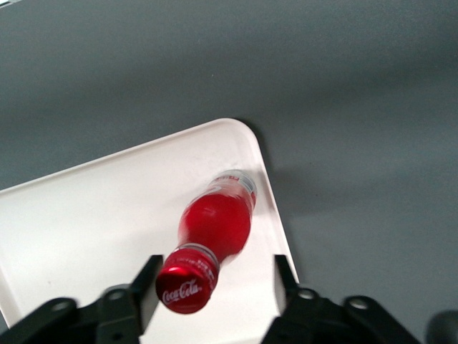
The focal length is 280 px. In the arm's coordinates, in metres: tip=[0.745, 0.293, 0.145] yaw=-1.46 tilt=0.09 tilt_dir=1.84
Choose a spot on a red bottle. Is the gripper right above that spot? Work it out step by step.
Red bottle: pixel (215, 222)
Going straight down, the gripper lands at: (215, 267)
Offset right in the image ~ -0.002 m
Offset up in the image ~ 0.018 m
Image right, in the arm's axes = (cos(yaw), sin(yaw)) = (cos(-1.46), sin(-1.46)) = (0.111, -0.994)
Image up, in the arm's axes = (-sin(yaw), cos(yaw)) = (0.994, 0.111)
Move = offset right * image right + offset up * image up = -0.002 * (0.111, -0.994) + 0.018 * (0.994, 0.111) = (0.018, 0.004) m
New position = tip + move = (0.745, 0.293) + (0.018, 0.004) = (0.763, 0.297) m
Distance to move = sqrt(0.018**2 + 0.004**2) = 0.018 m
Lined up (within 0.02 m)? 0.018 < 0.02, so yes
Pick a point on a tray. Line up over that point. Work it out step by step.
Tray: pixel (81, 227)
Going straight down, the gripper lands at: (215, 267)
Offset right in the image ~ -0.187 m
Offset up in the image ~ -0.034 m, ignoring height (the point only appears above the landing spot because of the viewpoint)
Image right, in the arm's axes = (cos(yaw), sin(yaw)) = (cos(-1.46), sin(-1.46)) = (0.111, -0.994)
Image up, in the arm's axes = (-sin(yaw), cos(yaw)) = (0.994, 0.111)
Move = offset right * image right + offset up * image up = -0.187 * (0.111, -0.994) + (-0.034) * (0.994, 0.111) = (-0.055, 0.182) m
New position = tip + move = (0.745, 0.293) + (-0.055, 0.182) = (0.690, 0.475) m
Distance to move = sqrt((-0.055)**2 + 0.182**2) = 0.190 m
Lined up already (within 0.02 m)? 0.190 >= 0.02, so no
